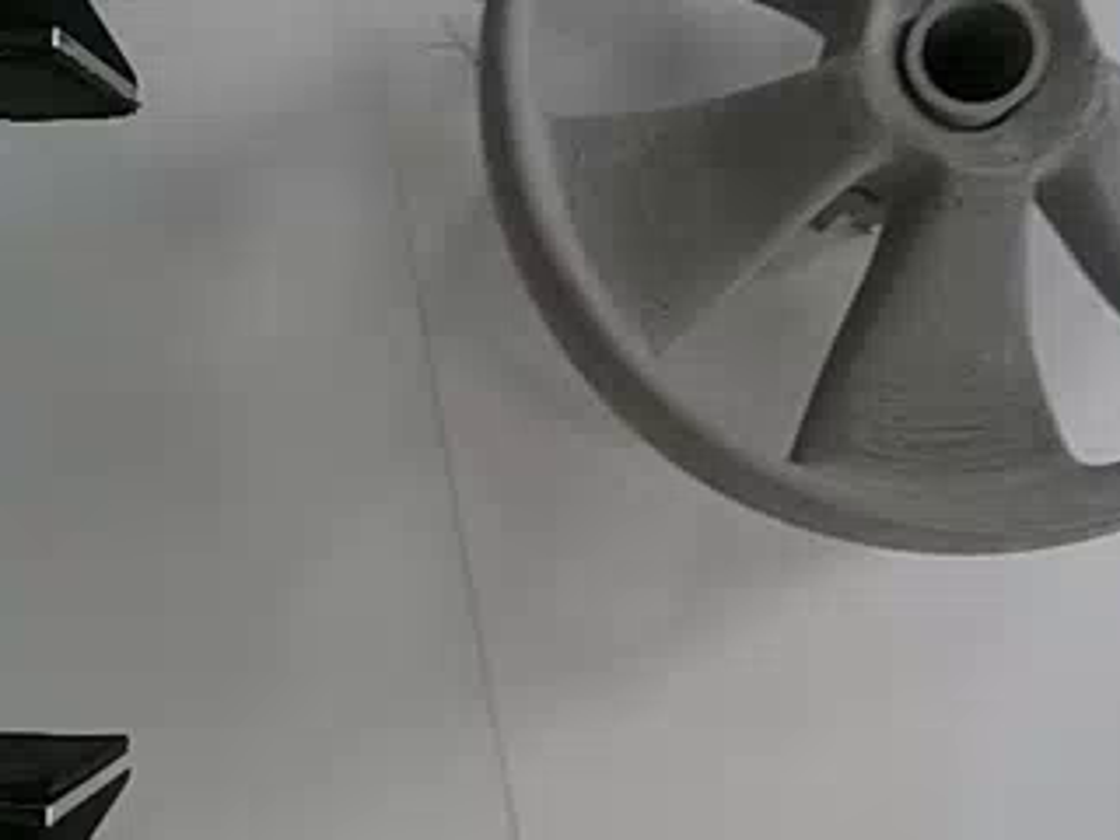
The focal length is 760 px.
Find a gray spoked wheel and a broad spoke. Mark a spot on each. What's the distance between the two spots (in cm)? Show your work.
Gray spoked wheel: at (964, 113), depth ≈ 21.5 cm
Broad spoke: at (929, 411), depth ≈ 22.9 cm
Difference across the image ≈ 8.6 cm
Depth difference = 22.9 - 21.5 = 1.4 cm
Straight-line distance = √(difference across the image² + depth difference²) = √(8.6² + 1.4²) = 8.7 cm
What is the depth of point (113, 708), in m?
0.360
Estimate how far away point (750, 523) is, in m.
0.330
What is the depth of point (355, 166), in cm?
35.5
